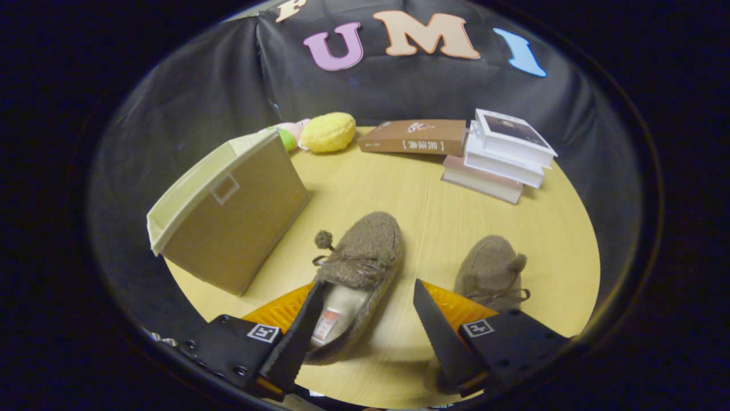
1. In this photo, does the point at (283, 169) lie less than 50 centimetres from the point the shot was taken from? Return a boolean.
true
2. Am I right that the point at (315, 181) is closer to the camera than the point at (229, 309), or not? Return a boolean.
false
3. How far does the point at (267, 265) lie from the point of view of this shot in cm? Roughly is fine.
27 centimetres
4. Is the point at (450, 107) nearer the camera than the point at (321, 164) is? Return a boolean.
false
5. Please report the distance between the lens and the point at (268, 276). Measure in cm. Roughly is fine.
26 centimetres
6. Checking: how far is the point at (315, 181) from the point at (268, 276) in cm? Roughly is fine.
26 centimetres
